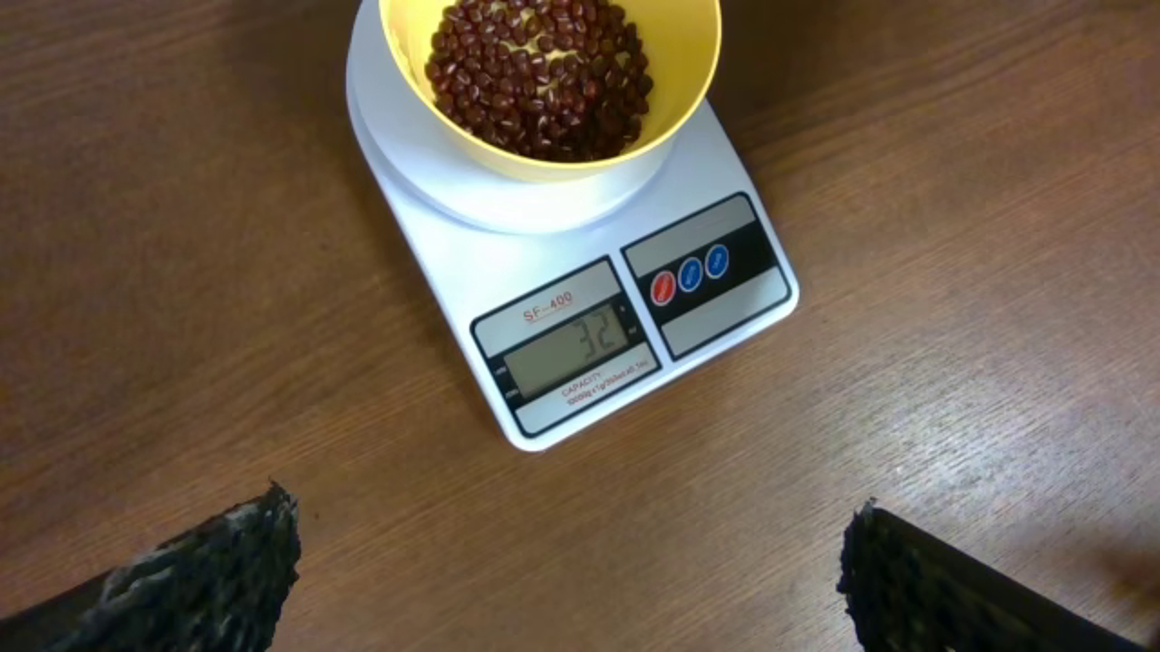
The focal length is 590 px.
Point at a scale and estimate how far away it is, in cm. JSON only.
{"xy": [609, 274], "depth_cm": 25.8}
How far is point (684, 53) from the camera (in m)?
0.23
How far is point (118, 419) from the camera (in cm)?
23.8
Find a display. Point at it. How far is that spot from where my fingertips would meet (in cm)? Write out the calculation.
Where the fingertips would meet: pixel (574, 535), depth ≈ 9.5 cm
Display: pixel (586, 341), depth ≈ 25.6 cm
Forward = object depth - fingertip depth = 25.6 - 9.5 = 16.1 cm
Right of the fingertips ≈ 0.3 cm
Down from the fingertips ≈ -2.7 cm
Straight-line distance = sqrt(forward^2 + right^2 + down^2) = sqrt(16.1^2 + 0.3^2 + (-2.7)^2) = 16.3 cm
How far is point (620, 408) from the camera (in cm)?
25.9
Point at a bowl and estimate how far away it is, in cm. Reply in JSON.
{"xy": [671, 51], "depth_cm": 23.7}
